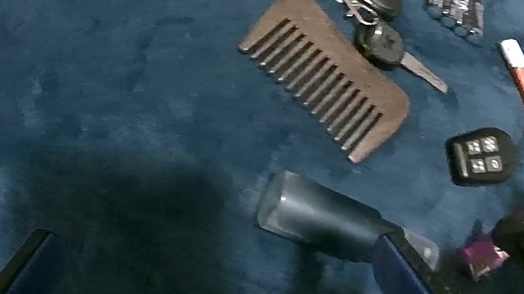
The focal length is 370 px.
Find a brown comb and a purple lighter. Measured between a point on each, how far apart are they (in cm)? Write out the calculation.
Brown comb: at (326, 77), depth ≈ 18.2 cm
Purple lighter: at (483, 255), depth ≈ 16.2 cm
Gap in the image plane ≈ 13.5 cm
Depth gap = 18.2 - 16.2 = 2.0 cm
Total distance = sqrt(gap in the image plane^2 + depth gap^2) = sqrt(13.5^2 + 2.0^2) = 13.6 cm
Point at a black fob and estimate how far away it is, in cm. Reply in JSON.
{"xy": [480, 158], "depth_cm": 17.9}
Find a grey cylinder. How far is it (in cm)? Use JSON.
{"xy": [320, 215], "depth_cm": 14.4}
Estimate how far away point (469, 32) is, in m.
0.216
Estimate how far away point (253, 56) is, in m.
0.180
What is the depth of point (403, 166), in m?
0.180
